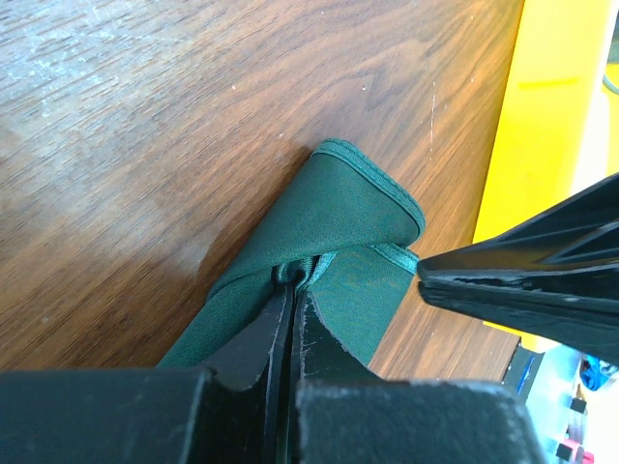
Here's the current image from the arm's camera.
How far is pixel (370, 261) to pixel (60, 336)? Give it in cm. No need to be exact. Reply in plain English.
I get 12cm.
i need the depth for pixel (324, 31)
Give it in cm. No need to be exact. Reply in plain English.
It's 15cm away.
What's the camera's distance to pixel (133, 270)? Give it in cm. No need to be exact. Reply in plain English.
Looks like 11cm.
